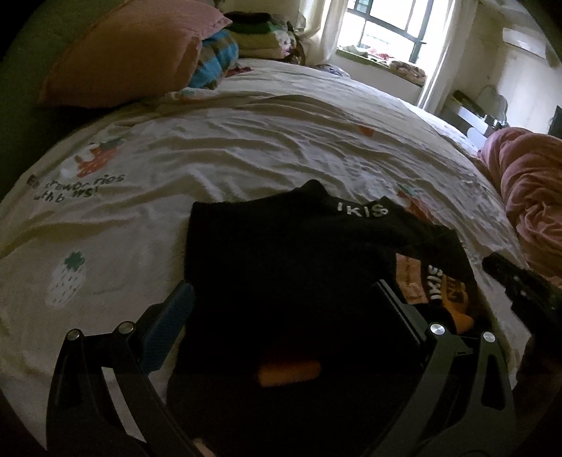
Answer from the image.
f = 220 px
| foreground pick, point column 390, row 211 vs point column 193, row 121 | Point column 390, row 211. |
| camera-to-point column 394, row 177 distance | 389 mm. |
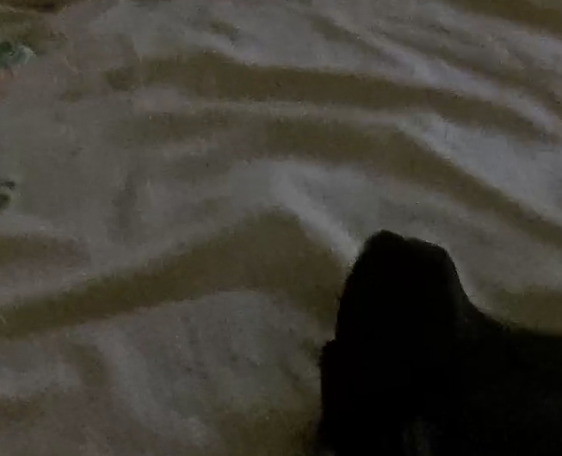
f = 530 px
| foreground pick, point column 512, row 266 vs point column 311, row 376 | Point column 311, row 376. |
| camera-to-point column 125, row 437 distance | 129 mm. |
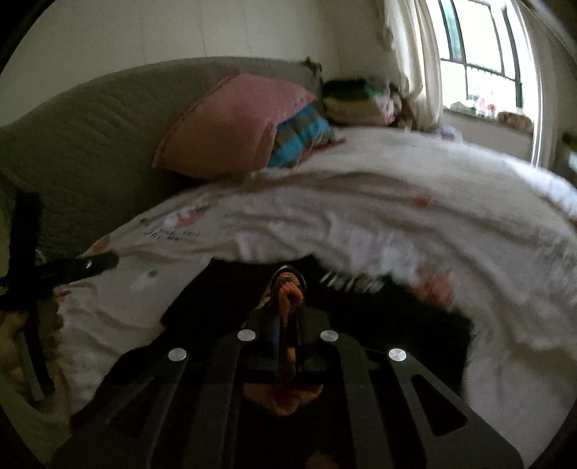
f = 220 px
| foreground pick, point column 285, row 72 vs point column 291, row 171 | Point column 291, row 171. |
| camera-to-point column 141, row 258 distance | 439 mm. |
